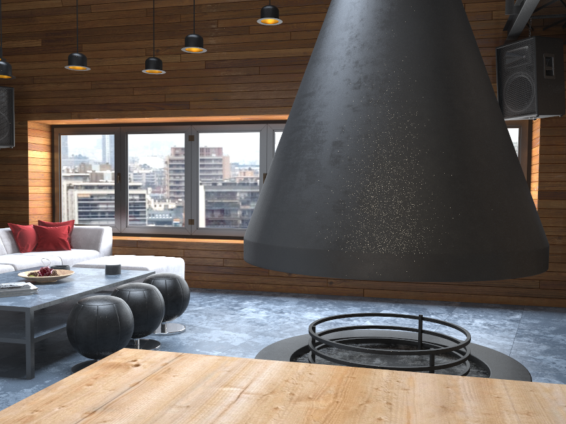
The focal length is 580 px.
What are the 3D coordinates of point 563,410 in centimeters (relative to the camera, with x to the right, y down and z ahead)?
(52, 37, 107)

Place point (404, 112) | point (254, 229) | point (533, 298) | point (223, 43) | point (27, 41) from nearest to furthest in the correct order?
point (404, 112)
point (254, 229)
point (533, 298)
point (223, 43)
point (27, 41)

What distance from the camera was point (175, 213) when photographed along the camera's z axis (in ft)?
23.5

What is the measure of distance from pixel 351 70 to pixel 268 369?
1.16m

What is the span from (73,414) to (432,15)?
68.0 inches

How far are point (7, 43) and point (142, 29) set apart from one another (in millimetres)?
1827

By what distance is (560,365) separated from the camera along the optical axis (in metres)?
3.75

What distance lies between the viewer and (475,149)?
193cm

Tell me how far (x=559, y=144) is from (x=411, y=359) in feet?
13.1

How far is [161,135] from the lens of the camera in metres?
7.19

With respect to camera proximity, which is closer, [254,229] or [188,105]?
[254,229]

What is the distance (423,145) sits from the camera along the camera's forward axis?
1.89m

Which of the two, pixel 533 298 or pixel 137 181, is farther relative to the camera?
pixel 137 181

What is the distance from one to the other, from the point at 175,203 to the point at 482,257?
572cm

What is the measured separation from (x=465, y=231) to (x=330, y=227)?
42cm

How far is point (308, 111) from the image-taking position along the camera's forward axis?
211cm

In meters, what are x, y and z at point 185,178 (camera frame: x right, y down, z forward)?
(-1.19, -0.41, 7.12)

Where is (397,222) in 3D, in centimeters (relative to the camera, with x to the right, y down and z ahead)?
(36, 3, 181)

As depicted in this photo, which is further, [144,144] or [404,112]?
[144,144]

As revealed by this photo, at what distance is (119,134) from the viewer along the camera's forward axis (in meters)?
7.30

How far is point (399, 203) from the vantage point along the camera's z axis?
6.00 feet

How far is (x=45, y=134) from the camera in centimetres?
744

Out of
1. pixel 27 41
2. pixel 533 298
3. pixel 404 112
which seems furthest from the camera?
pixel 27 41
